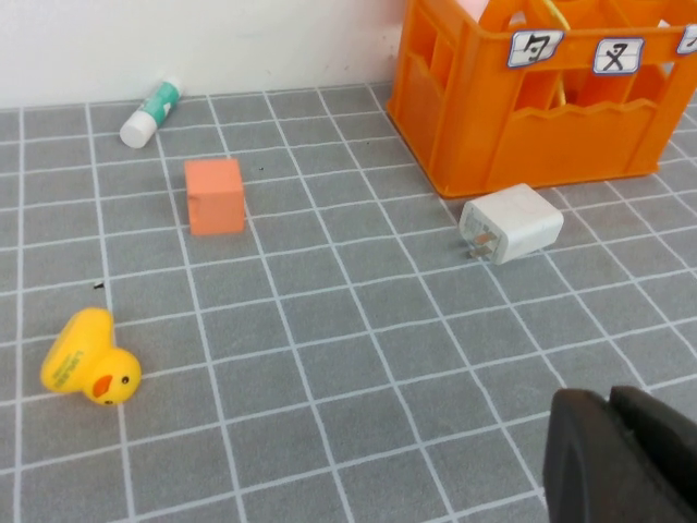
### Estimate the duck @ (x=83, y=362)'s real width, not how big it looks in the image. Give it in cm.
Around 4.4 centimeters across.

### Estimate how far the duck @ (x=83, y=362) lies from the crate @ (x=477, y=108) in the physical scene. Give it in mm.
294 millimeters

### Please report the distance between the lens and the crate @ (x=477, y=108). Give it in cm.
44.7 centimeters or so.

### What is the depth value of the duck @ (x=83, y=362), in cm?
Somewhere near 32.7 centimeters.

